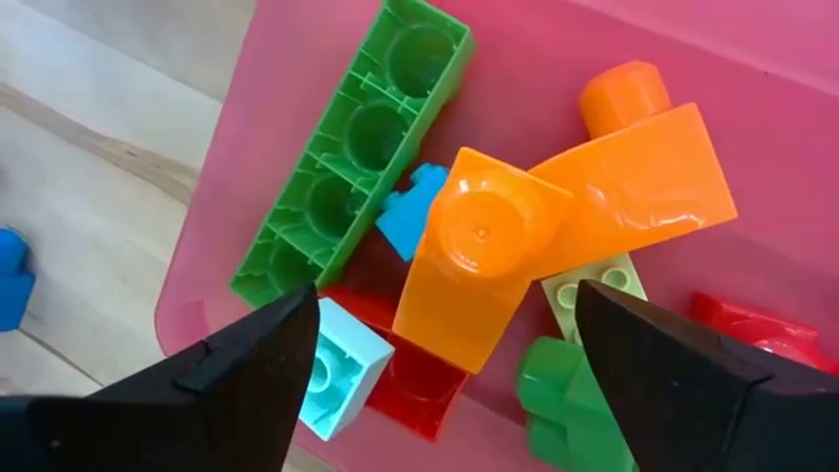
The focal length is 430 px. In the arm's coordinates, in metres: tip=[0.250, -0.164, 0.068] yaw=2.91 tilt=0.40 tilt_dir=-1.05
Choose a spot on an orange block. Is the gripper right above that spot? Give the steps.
Orange block: pixel (484, 262)
Going straight down, the gripper lands at: (464, 298)
Gap right in the image ≈ 0.008 m
Gap up in the image ≈ 0.013 m
Image right, in the arm's axes = (cos(yaw), sin(yaw)) = (cos(2.91), sin(2.91)) = (-0.973, 0.230)
Image up, in the arm's axes = (-sin(yaw), cos(yaw)) = (-0.230, -0.973)
Move = gap right × image right + gap up × image up = 0.008 × (-0.973, 0.230) + 0.013 × (-0.230, -0.973) = (-0.011, -0.011) m
Goal = tip + move = (0.250, -0.164) + (-0.011, -0.011) = (0.239, -0.175) m
Distance to move = √((-0.011)² + (-0.011)²) = 0.016 m
Lined up (within 0.02 m)? 0.016 < 0.02, so yes
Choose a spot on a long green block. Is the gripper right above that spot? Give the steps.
Long green block: pixel (354, 144)
Going straight down, the gripper lands at: (464, 298)
Gap right in the image ≈ -0.048 m
Gap up in the image ≈ 0.048 m
Image right, in the arm's axes = (cos(yaw), sin(yaw)) = (cos(2.91), sin(2.91)) = (-0.973, 0.230)
Image up, in the arm's axes = (-sin(yaw), cos(yaw)) = (-0.230, -0.973)
Move = gap right × image right + gap up × image up = -0.048 × (-0.973, 0.230) + 0.048 × (-0.230, -0.973) = (0.036, -0.058) m
Goal = tip + move = (0.250, -0.164) + (0.036, -0.058) = (0.286, -0.222) m
Distance to move = √(0.036² + (-0.058)²) = 0.068 m
Lined up (within 0.02 m)? 0.068 ≥ 0.02, so no
